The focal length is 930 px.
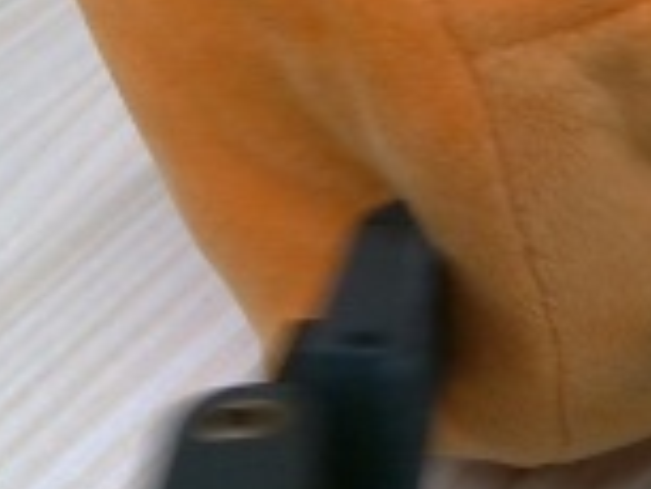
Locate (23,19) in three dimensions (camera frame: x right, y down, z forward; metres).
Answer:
(-0.079, -0.061, 0.268)

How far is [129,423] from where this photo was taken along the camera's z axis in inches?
6.71

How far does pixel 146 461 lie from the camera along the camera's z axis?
16.4 centimetres

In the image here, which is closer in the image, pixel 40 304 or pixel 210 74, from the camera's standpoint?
pixel 210 74

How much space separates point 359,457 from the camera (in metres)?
0.078

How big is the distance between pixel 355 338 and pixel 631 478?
0.232ft

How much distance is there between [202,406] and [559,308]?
0.113 feet

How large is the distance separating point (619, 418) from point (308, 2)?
0.054m

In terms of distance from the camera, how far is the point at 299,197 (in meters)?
0.101

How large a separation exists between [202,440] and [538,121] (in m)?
0.038

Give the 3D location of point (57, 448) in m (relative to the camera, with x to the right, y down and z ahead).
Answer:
(-0.045, 0.036, 0.173)

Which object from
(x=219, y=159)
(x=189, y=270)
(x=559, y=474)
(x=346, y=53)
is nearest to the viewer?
(x=346, y=53)

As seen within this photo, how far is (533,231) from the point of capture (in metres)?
0.082

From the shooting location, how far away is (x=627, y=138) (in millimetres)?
79

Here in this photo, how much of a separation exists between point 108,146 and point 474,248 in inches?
5.88

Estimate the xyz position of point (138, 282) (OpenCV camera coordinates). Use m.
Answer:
(-0.035, 0.007, 0.190)

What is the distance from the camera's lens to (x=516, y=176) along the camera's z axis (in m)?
0.079

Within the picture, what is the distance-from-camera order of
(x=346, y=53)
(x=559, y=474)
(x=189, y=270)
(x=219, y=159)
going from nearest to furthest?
(x=346, y=53) → (x=219, y=159) → (x=559, y=474) → (x=189, y=270)

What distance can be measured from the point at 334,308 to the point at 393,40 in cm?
2.7

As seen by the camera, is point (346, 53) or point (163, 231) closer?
point (346, 53)

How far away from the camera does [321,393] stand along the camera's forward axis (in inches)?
2.99

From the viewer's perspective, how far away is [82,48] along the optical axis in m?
0.248

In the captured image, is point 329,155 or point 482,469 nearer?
point 329,155
